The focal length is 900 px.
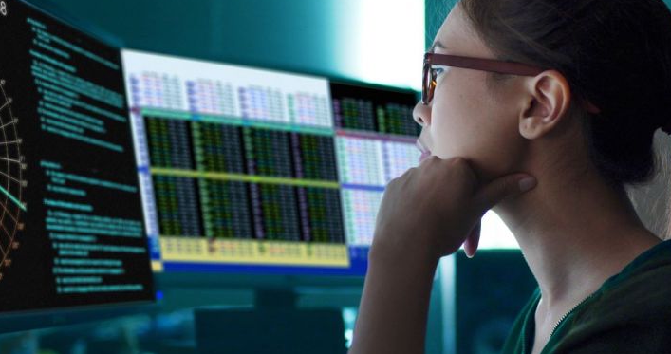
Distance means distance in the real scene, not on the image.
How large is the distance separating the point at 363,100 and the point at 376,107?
29 millimetres

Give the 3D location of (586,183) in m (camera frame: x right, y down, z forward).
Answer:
(0.25, 0.01, 0.91)

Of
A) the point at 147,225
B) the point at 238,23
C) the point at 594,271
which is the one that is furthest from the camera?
the point at 238,23

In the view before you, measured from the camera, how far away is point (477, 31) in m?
0.94

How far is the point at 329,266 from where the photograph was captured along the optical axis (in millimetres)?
1428

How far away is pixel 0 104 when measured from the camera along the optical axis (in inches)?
36.6

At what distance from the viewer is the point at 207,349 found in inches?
50.1

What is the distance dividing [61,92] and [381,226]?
0.42 metres

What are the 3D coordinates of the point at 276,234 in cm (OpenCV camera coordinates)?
(-9, 9, 137)

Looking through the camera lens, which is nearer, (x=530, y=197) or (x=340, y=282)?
(x=530, y=197)

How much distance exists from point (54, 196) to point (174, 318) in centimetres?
40

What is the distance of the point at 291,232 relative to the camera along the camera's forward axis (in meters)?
1.39

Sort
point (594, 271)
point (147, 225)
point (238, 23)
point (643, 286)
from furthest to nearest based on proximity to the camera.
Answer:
point (238, 23), point (147, 225), point (594, 271), point (643, 286)

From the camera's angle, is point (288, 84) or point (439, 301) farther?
point (439, 301)

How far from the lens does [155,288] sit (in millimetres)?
1214

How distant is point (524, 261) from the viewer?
1.74 meters

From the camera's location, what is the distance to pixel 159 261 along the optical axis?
49.3 inches

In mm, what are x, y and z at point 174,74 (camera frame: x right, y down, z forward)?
(-237, -150, 1321)

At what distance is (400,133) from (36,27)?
2.33 ft

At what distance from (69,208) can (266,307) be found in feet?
1.42

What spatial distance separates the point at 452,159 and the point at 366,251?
574 mm

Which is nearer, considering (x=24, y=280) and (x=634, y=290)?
(x=634, y=290)

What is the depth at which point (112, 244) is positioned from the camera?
1116 mm
